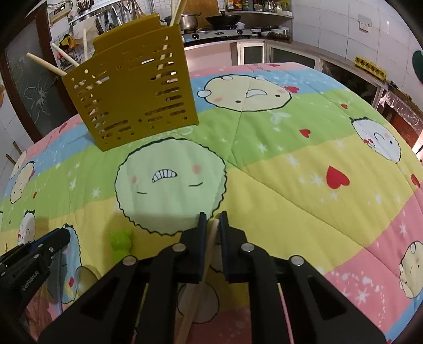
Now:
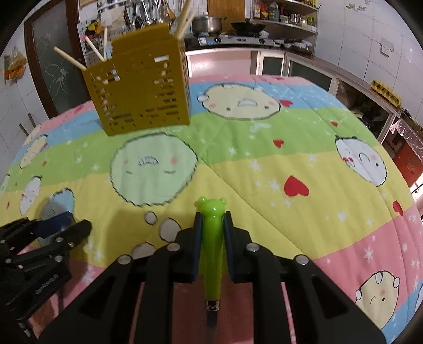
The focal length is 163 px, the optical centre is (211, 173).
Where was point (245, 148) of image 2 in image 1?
[275, 142]
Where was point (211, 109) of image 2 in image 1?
[219, 104]
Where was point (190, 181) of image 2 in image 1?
[226, 192]
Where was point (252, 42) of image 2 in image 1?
[230, 34]
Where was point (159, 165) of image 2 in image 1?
[179, 178]
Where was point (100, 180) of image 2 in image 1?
[106, 208]
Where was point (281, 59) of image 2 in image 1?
[261, 47]
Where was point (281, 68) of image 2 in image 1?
[262, 55]
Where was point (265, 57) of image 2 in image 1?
[245, 47]
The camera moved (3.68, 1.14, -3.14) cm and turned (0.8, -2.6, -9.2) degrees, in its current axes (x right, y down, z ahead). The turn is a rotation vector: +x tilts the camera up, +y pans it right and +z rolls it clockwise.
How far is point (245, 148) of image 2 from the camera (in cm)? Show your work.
Same point in image 1: (275, 142)
Lens distortion: small
With the camera's turn undone = (275, 142) rotated by (-0.8, 2.6, 9.2) degrees = (288, 155)
Parallax in x = 288 − 245 = 43 px
Pixels from centre = 288 − 211 = 77 px
Depth = (focal length × move right − pixels from centre × move ahead) ÷ parallax = (163 × 3.68 − 77 × (-3.14)) ÷ 43 = (599.84 − (-241.78)) ÷ 43 = 841.62 ÷ 43 = 19.6 cm
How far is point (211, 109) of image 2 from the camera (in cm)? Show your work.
Same point in image 1: (219, 104)
Lens distortion: too large to triangulate
Depth by eye ≈ 25.2 cm
